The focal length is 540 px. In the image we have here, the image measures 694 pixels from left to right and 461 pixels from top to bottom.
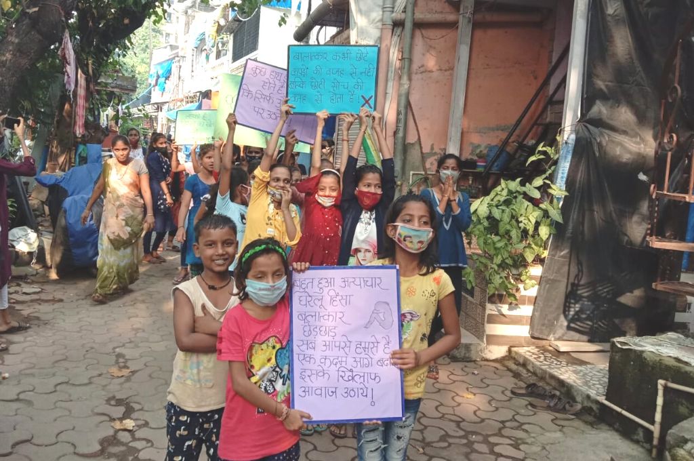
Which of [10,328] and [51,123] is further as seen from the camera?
[51,123]

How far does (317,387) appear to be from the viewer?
221cm

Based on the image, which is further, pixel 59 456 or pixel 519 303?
pixel 519 303

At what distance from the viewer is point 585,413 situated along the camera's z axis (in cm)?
416

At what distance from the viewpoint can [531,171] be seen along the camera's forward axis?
26.9ft

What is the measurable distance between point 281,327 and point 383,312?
0.43 m

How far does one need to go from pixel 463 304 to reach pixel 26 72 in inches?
297

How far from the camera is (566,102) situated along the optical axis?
536 cm

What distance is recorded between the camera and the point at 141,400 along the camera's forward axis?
3.96 m

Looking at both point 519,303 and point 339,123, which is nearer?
point 519,303

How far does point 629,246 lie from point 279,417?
4.47m

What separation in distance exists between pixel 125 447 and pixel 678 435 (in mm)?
3151

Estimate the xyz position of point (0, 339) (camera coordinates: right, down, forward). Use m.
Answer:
(-3.17, 1.00, 4.97)

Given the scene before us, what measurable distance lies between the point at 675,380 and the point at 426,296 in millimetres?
2131

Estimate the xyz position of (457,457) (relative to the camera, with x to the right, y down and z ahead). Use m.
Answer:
(0.70, 1.43, 3.43)

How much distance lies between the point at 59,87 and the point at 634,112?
964cm

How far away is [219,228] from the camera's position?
2.38 metres

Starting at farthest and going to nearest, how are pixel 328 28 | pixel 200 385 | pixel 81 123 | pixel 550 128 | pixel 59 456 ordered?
pixel 328 28, pixel 81 123, pixel 550 128, pixel 59 456, pixel 200 385

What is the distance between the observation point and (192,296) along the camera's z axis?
228 centimetres

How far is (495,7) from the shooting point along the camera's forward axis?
791 cm

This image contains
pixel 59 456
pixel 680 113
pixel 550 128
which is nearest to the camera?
pixel 59 456

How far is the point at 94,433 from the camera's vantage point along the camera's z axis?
3.44m

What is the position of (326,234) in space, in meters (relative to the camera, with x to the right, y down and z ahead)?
(-0.14, 0.03, 3.77)
